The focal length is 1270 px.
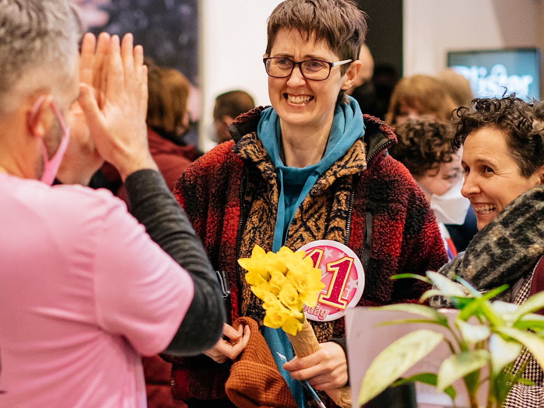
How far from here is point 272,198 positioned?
8.10 ft

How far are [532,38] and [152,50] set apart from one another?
2.56 meters

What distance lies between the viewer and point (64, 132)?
1.52m

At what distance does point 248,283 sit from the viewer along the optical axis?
2.18 m

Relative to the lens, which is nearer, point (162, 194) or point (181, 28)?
point (162, 194)

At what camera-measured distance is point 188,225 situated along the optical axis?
1.63 metres

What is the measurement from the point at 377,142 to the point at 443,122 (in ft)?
4.96

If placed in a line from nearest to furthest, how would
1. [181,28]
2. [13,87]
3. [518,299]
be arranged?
[13,87]
[518,299]
[181,28]

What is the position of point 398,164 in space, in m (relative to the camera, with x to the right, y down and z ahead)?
(0.24, -0.08, 2.49)

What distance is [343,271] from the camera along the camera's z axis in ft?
7.50

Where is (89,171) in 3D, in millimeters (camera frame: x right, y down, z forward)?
(-247, -44, 1709)

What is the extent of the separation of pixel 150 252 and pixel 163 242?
6.2 inches

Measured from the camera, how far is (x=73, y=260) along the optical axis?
1.40 m

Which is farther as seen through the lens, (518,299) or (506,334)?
(518,299)

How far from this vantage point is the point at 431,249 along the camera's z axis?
8.08ft

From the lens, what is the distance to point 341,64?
2446 millimetres

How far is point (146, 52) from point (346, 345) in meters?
5.96

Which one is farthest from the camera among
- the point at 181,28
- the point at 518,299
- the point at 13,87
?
the point at 181,28

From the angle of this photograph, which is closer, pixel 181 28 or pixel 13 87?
pixel 13 87

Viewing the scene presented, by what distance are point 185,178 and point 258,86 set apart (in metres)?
5.58

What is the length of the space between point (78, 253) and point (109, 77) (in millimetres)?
367

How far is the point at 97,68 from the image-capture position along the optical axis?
67.6 inches

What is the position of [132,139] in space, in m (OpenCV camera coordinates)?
(-0.18, -0.08, 1.67)
